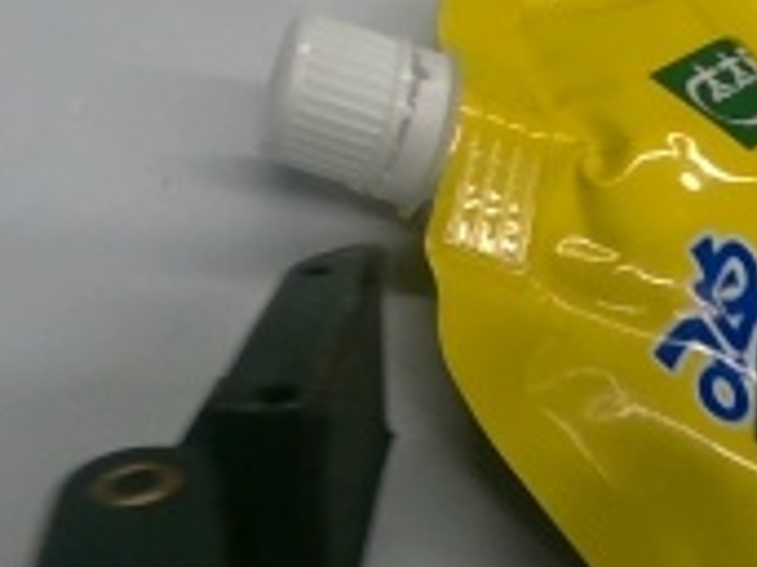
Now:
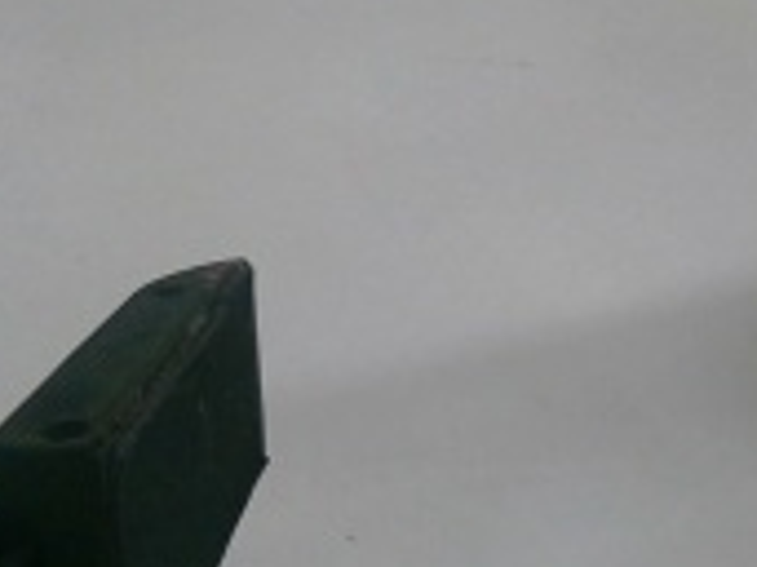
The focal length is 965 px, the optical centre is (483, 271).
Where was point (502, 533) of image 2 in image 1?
out of view
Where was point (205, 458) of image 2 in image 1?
on the gripper
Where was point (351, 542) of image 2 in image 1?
out of view
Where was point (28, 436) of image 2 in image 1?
on the gripper
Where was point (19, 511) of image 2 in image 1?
on the gripper
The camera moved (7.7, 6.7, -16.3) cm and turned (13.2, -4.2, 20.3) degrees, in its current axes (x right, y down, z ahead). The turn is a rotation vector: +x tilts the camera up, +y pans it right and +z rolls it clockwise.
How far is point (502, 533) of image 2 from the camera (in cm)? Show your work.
In image 1: out of view, so can't triangulate
Depth ≈ 20.1 cm
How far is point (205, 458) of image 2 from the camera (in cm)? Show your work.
In image 1: it moves with the camera, so can't triangulate
Depth ≈ 8.4 cm
